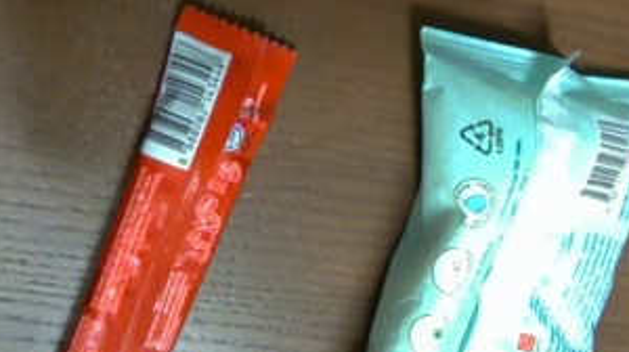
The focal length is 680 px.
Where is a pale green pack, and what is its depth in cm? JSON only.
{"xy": [508, 283], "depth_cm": 19.1}
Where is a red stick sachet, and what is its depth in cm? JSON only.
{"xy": [156, 283], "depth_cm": 18.4}
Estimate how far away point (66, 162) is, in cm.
18.1
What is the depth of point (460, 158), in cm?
17.8
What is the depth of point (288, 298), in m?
0.202
